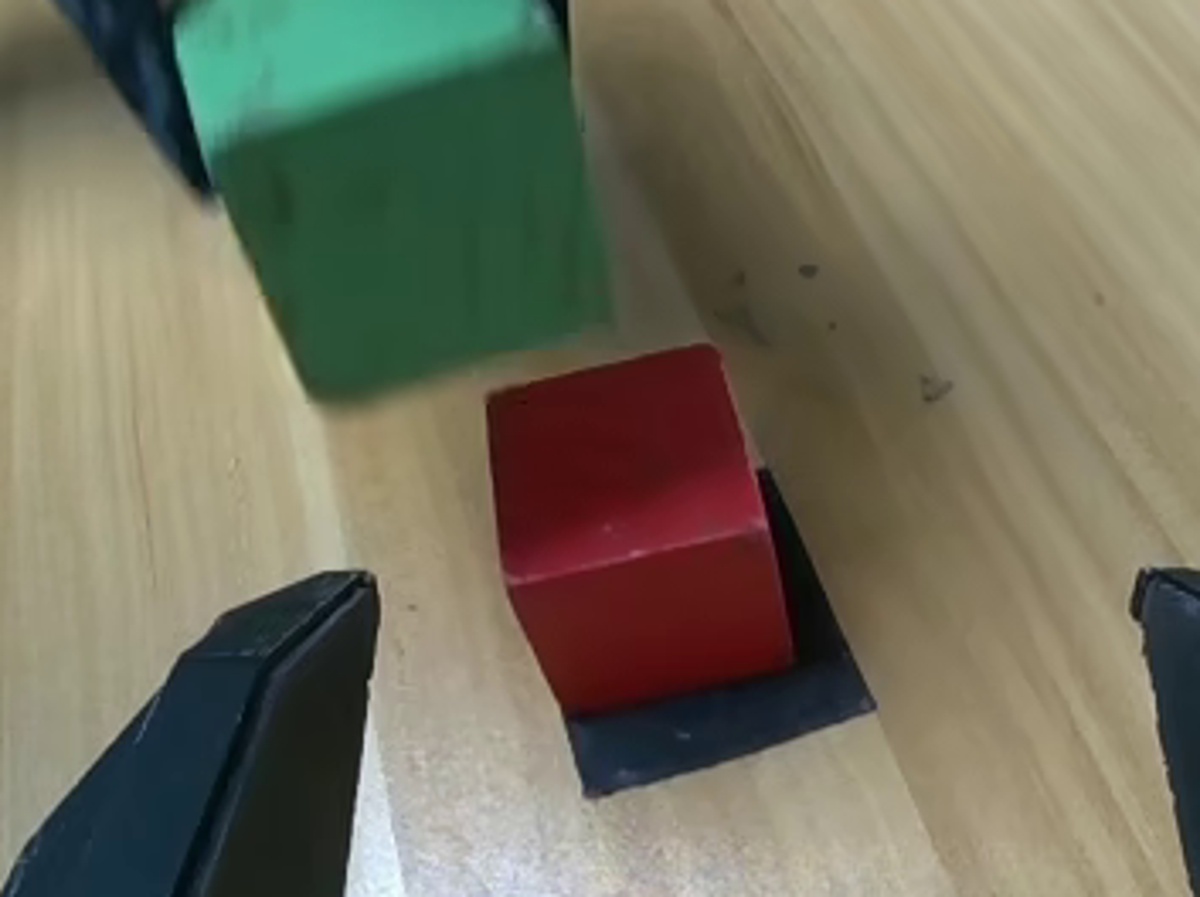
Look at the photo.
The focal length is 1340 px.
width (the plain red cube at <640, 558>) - 1.5 inches.
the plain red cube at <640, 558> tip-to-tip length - 2.2 inches.
